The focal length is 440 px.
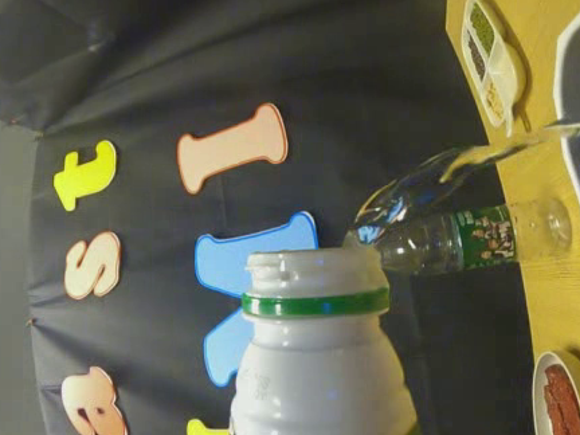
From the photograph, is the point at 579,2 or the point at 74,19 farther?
the point at 74,19

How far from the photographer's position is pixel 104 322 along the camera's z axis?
1007 millimetres

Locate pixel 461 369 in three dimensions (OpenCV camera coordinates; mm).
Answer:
(284, 283, 648)

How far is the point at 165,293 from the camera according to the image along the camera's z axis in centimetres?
94.8

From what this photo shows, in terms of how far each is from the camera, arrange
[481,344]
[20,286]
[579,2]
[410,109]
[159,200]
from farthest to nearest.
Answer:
1. [20,286]
2. [159,200]
3. [410,109]
4. [481,344]
5. [579,2]

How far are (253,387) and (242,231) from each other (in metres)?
0.82

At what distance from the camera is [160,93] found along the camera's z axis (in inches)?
42.40

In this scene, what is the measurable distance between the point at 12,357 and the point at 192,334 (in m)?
0.80

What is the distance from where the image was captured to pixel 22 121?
1.29 meters

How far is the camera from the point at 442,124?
0.81 m

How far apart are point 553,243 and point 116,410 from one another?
1.02 meters

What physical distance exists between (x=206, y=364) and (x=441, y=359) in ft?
1.57

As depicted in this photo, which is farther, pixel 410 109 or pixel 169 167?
pixel 169 167

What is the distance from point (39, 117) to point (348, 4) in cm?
103.0

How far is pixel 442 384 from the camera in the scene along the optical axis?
652 mm

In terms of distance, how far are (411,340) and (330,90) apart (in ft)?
2.00

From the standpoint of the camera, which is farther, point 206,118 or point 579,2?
point 206,118

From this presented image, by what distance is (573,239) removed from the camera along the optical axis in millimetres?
330

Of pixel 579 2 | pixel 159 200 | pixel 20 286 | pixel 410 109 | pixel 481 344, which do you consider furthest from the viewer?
pixel 20 286

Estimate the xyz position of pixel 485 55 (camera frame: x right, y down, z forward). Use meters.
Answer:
(0.216, -0.228, 0.449)

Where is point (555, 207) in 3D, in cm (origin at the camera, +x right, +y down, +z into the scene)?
(23.3, -2.0, 34.4)

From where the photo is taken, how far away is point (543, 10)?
10.33 inches

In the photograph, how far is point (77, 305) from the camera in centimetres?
106.5
